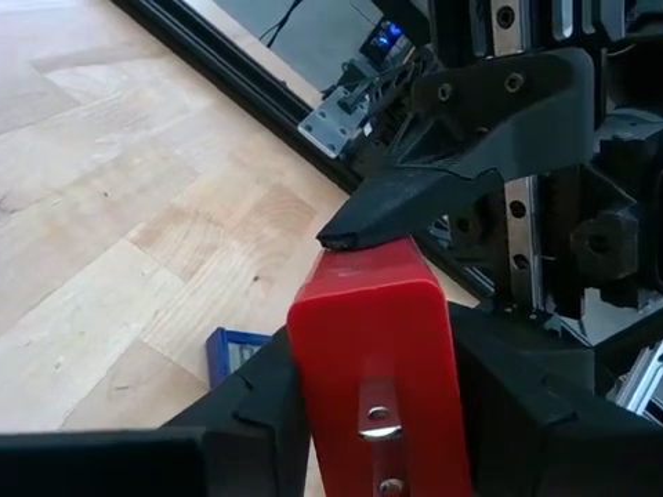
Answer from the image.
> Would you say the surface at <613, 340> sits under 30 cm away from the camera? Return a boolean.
false
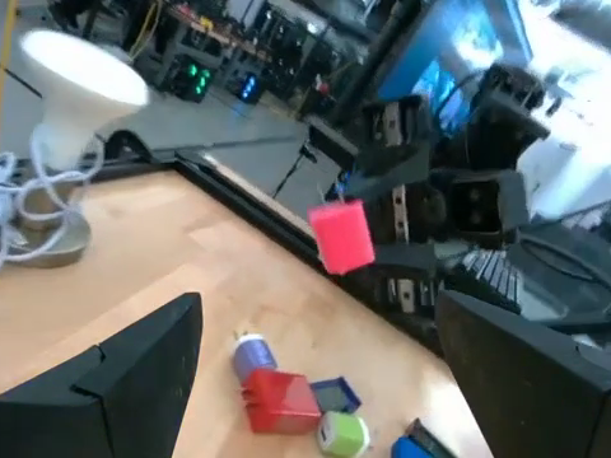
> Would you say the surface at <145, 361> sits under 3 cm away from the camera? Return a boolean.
false
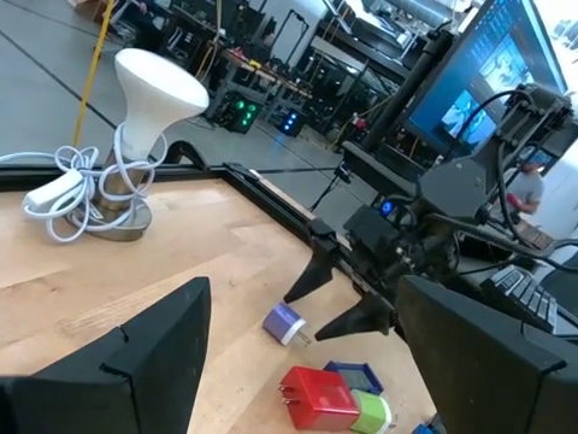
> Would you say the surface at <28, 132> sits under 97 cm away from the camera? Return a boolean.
false
